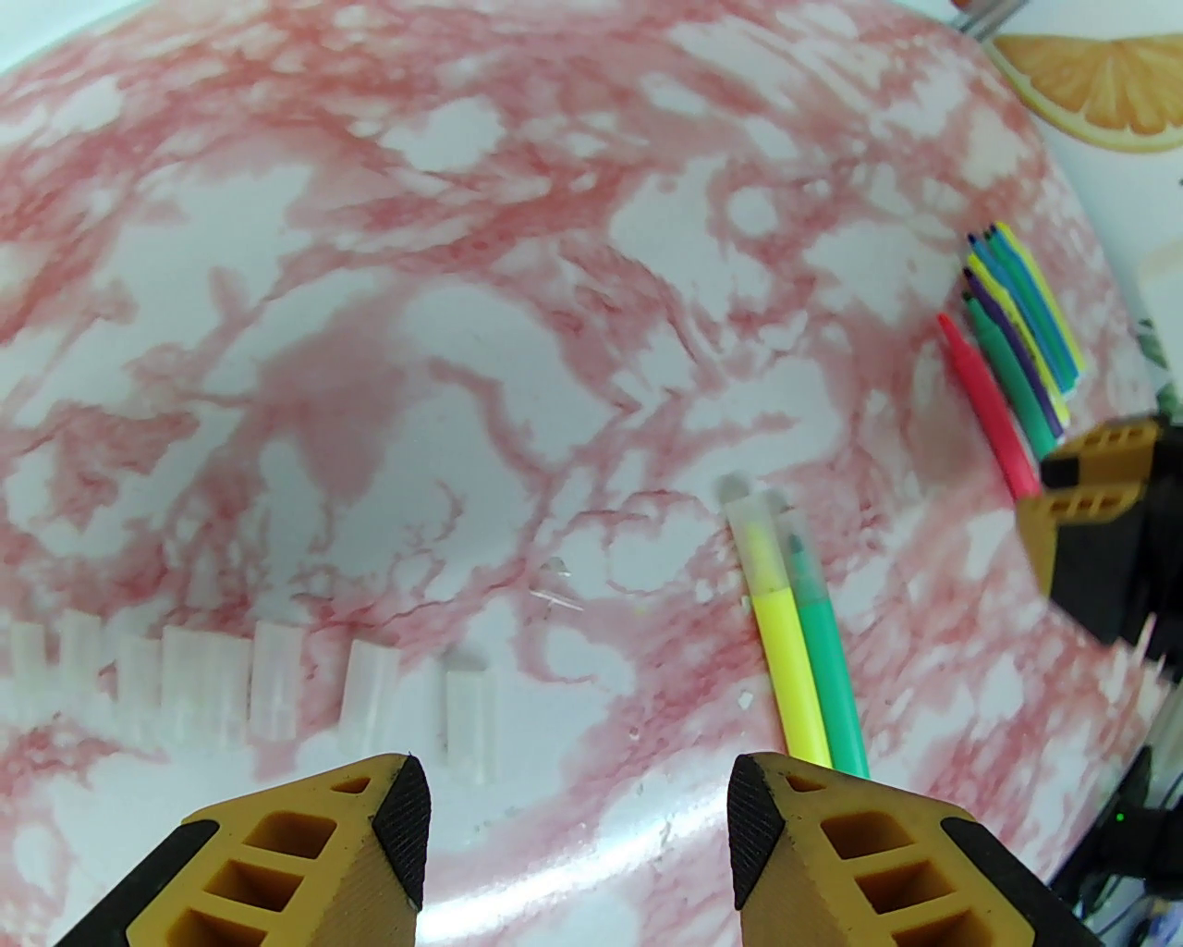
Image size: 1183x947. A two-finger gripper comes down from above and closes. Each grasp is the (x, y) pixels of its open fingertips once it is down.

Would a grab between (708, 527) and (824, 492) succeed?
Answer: No

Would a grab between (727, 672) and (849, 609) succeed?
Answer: Yes

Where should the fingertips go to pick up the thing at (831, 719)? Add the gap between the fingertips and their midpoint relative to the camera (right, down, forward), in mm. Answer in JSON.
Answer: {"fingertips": [[738, 670], [845, 622]], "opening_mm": 52, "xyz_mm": [83, 63, 220]}

